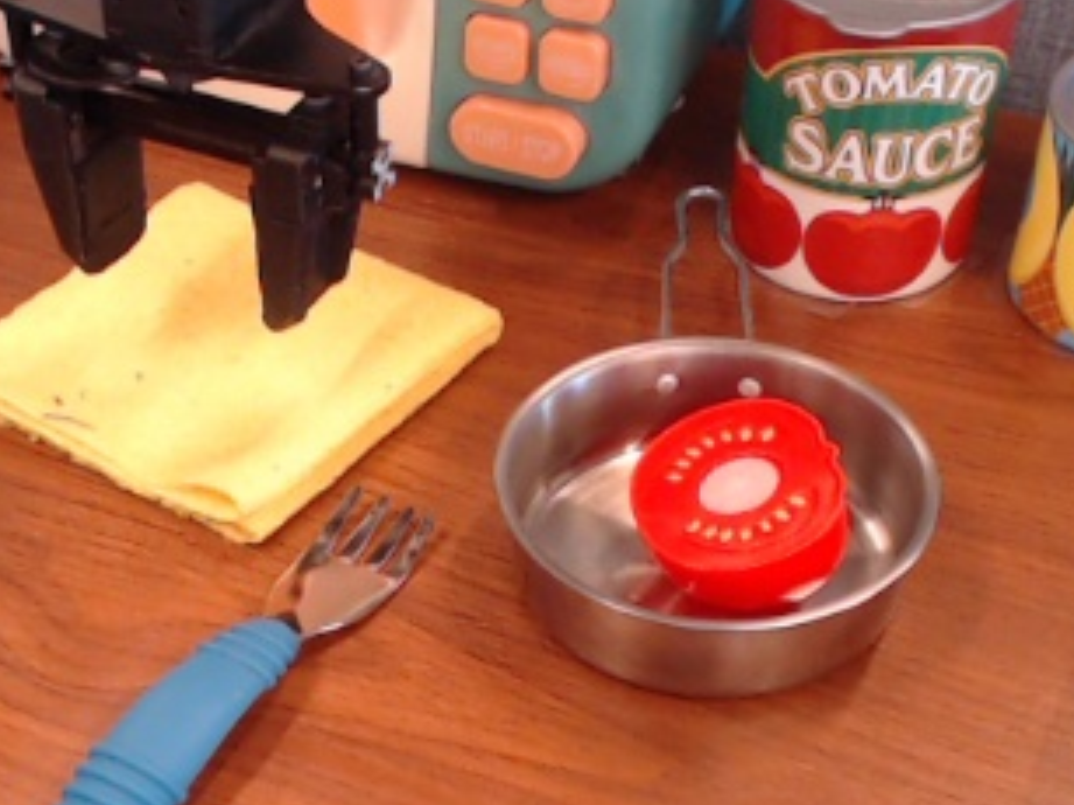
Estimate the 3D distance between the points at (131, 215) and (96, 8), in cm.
6.2
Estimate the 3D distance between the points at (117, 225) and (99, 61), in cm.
4.3
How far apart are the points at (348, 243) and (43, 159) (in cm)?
7.4
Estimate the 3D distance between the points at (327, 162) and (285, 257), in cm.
2.5
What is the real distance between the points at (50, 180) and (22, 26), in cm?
3.5
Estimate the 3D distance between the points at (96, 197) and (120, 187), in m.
0.010
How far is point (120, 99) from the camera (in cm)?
49.0
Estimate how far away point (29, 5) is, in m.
0.482
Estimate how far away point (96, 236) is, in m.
0.519
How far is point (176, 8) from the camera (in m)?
0.456
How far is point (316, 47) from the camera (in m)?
0.465
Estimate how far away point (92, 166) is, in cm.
50.8
